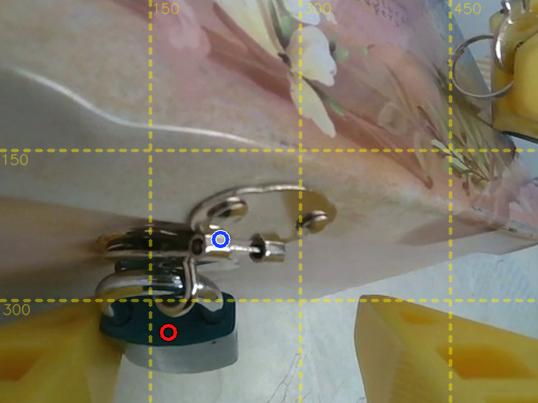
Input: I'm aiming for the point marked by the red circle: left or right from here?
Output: Left.
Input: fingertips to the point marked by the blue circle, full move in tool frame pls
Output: Left: 0.3 cm; up: 3.2 cm; back: 1.5 cm.
